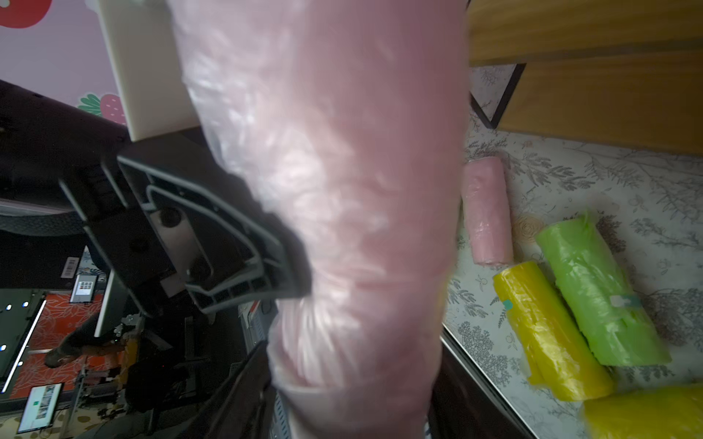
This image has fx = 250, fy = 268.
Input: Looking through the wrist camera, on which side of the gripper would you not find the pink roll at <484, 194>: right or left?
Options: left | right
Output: left
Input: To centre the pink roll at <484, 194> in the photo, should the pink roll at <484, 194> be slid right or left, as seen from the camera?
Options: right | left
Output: left
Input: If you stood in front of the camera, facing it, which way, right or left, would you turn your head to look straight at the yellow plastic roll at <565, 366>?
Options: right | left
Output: left
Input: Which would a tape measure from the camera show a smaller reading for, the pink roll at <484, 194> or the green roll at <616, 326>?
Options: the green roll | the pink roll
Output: the green roll
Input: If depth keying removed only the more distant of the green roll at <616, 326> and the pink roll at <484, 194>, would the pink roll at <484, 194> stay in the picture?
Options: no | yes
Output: no
